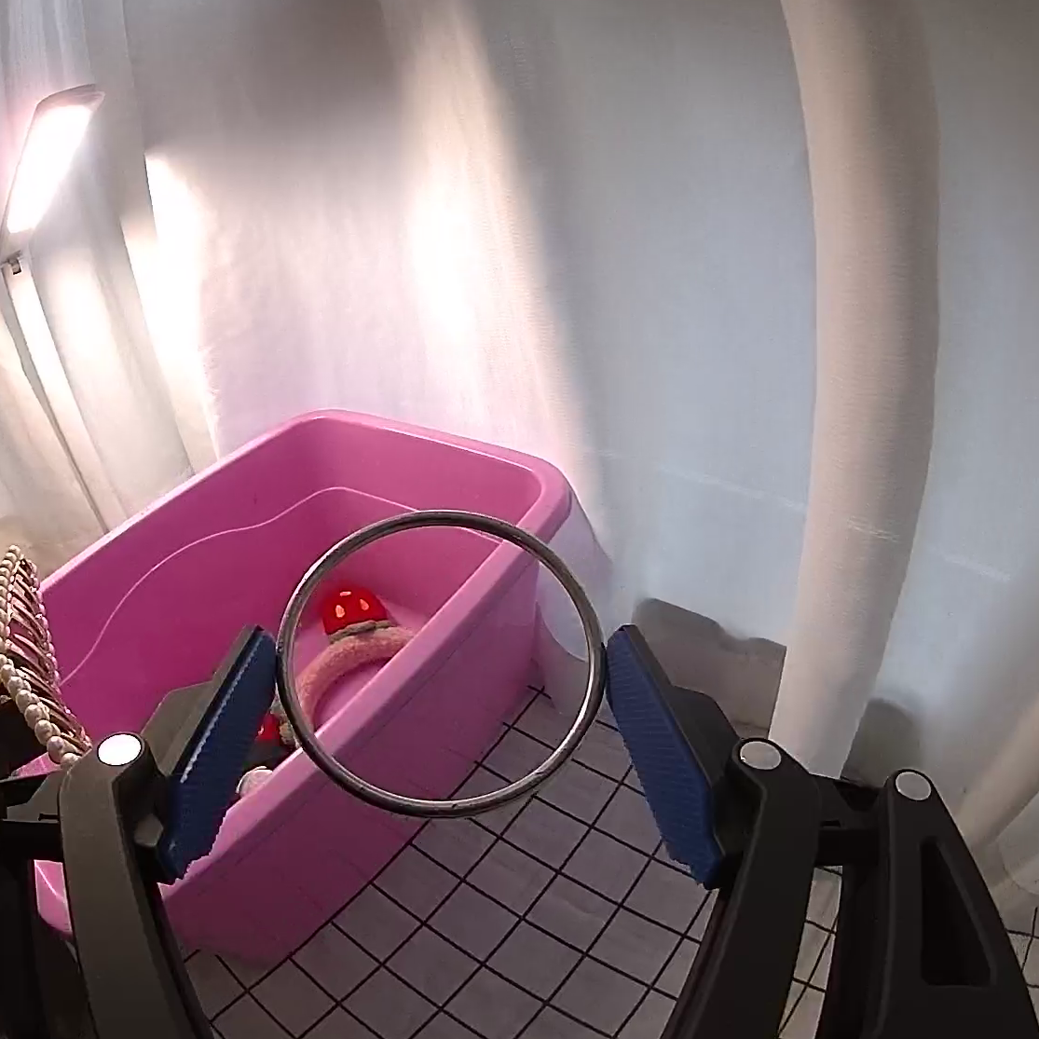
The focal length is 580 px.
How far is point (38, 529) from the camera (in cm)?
58.1
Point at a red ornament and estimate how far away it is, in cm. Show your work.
Location: (350, 608)
Edge pixels: (321, 616), (382, 603)
Apparent size = √((382 − 321)² + (616 − 603)²) = 62 px
Actual size ≈ 5.5 cm
Distance = focal length × actual size ÷ apparent size = 580 × 5.5 ÷ 62 = 51.5 cm
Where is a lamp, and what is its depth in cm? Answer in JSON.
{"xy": [61, 121], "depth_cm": 24.2}
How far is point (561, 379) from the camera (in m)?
0.267
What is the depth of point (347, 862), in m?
0.283
